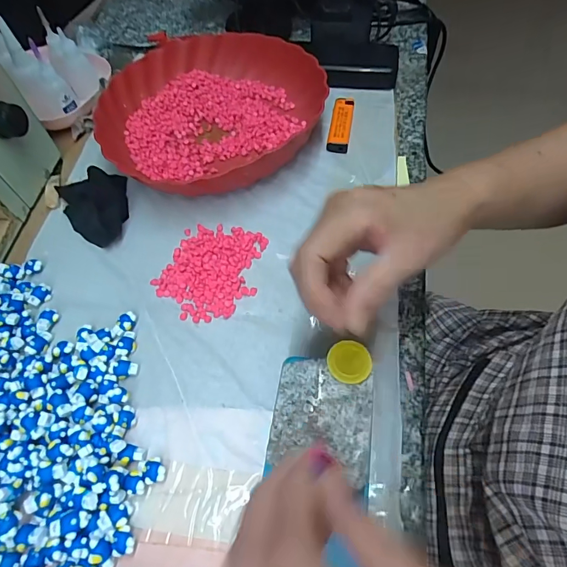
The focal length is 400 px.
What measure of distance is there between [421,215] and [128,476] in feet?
0.86

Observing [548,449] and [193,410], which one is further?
[193,410]

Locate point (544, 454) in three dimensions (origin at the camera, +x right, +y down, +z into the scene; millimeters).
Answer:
(138, 90, 211)

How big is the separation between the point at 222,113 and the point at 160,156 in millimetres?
94

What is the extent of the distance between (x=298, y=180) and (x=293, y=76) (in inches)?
5.89

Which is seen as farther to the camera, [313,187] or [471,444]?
[313,187]

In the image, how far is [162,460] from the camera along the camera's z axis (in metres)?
0.29

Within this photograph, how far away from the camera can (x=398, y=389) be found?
1.021ft

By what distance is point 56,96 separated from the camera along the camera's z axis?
471mm

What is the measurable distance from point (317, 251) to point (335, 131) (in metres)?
0.27

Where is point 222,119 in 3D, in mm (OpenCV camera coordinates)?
(-73, -195, 473)

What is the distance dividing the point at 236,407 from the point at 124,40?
1.988ft

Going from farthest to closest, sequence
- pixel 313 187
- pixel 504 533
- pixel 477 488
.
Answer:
pixel 313 187 > pixel 477 488 > pixel 504 533

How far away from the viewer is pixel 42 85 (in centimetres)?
45.7

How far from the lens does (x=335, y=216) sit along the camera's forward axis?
0.22 m

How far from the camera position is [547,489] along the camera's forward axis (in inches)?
7.82

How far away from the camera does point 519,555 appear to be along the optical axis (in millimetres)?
231

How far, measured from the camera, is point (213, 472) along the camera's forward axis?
28.3 cm

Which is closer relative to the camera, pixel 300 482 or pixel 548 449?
pixel 300 482

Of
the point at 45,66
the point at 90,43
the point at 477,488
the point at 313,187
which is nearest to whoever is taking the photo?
the point at 477,488

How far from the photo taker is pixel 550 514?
7.53 inches

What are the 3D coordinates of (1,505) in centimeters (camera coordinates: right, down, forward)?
(-18.8, 14.8, 26.6)

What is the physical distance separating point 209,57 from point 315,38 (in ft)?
0.48
